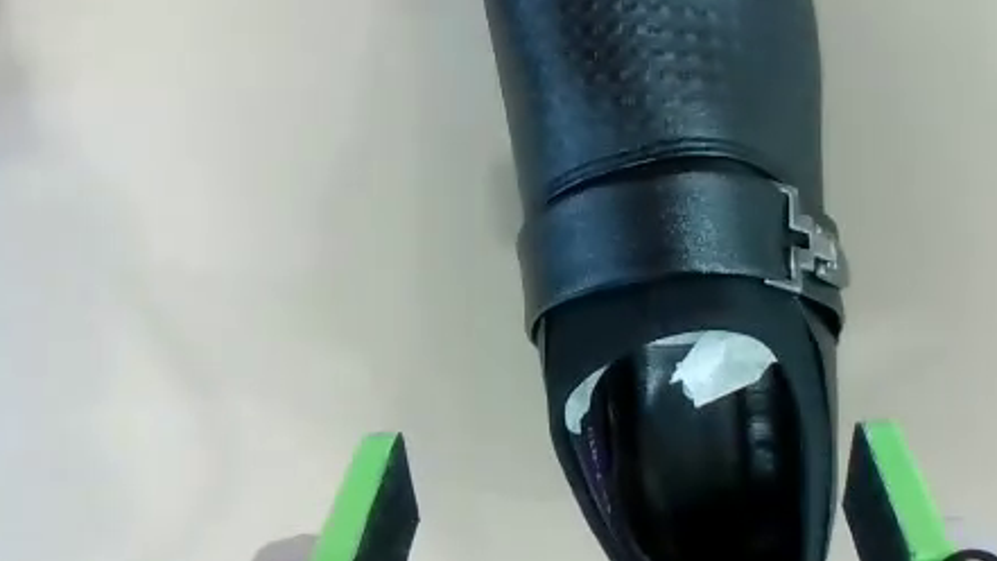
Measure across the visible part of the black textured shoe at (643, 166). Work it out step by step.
Real size ≈ 7.0 cm
Opposite edges: (520, 186), (819, 139)
Size in pixels = sqrt((819 - 520)^2 + (186 - 139)^2) = 303 px
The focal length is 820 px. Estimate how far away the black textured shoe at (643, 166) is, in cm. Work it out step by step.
Distance from the camera = focal length * real size / size in pixels = 820 * 7.0 / 303 = 18.9 cm
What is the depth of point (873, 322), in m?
0.260
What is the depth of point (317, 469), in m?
0.306
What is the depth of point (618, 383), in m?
0.168
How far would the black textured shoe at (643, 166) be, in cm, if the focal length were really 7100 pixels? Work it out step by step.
Distance from the camera = focal length * real size / size in pixels = 7100 * 7.0 / 303 = 164.0 cm
